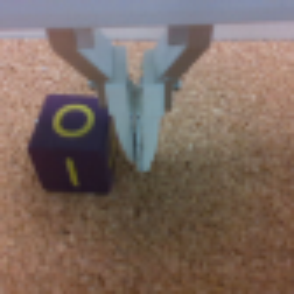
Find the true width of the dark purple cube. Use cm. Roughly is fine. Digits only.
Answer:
4
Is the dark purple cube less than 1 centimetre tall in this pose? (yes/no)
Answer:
No.
